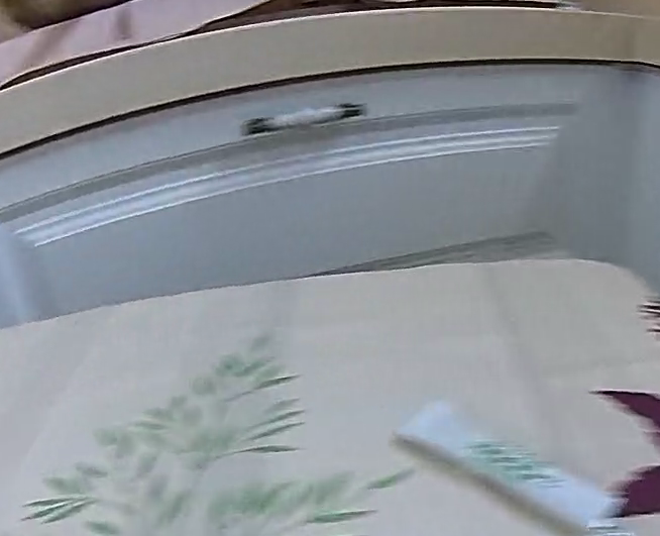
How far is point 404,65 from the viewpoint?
0.62 metres

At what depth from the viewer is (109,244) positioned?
619 mm

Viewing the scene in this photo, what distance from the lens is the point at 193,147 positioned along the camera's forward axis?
0.61 meters

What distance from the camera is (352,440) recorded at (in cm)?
26.2

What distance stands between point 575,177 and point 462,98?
0.19 metres

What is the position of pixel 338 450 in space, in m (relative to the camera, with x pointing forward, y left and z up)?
(0.258, -0.003, -0.078)

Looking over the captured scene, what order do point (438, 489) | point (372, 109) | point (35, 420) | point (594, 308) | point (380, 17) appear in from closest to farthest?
1. point (438, 489)
2. point (35, 420)
3. point (594, 308)
4. point (380, 17)
5. point (372, 109)

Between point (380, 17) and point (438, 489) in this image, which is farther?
point (380, 17)

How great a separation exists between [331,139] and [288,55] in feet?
0.35

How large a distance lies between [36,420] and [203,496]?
139 mm

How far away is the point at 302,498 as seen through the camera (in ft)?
0.76

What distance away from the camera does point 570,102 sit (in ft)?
2.26

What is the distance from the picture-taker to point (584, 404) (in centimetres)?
26.2

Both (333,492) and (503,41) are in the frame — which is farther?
(503,41)

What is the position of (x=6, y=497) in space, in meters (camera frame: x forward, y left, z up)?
(0.259, 0.162, -0.099)

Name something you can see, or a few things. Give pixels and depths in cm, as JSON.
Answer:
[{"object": "white tube", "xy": [492, 472], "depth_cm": 21.8}, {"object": "worktop", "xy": [29, 457], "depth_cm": 28.5}]

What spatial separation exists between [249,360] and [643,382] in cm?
20.8

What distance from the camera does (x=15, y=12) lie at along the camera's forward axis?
729 mm
